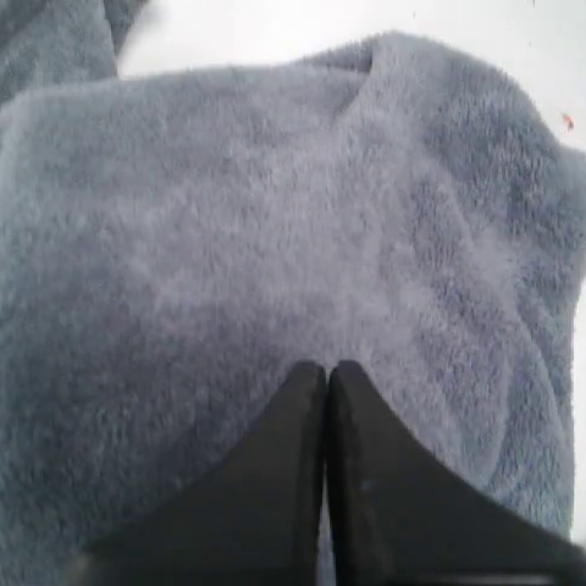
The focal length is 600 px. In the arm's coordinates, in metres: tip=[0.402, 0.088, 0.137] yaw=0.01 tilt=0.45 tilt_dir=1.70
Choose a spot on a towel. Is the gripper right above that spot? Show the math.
Towel: pixel (150, 243)
Going straight down, the gripper lands at: (334, 372)
Gap right in the picture ≈ -0.051 m
Gap up in the picture ≈ 0.045 m
Picture right, in the arm's axes = (cos(yaw), sin(yaw)) = (cos(0.01), sin(0.01)) = (1.000, 0.010)
Picture up, in the arm's axes = (-sin(yaw), cos(yaw)) = (-0.010, 1.000)
Move = gap right × picture right + gap up × picture up = -0.051 × (1.000, 0.010) + 0.045 × (-0.010, 1.000) = (-0.051, 0.044) m
Target = tip + move = (0.402, 0.088) + (-0.051, 0.044) = (0.351, 0.132) m
Length of the move = √((-0.051)² + 0.044²) = 0.067 m
Lined up (within 0.02 m)? 0.067 ≥ 0.02, so no
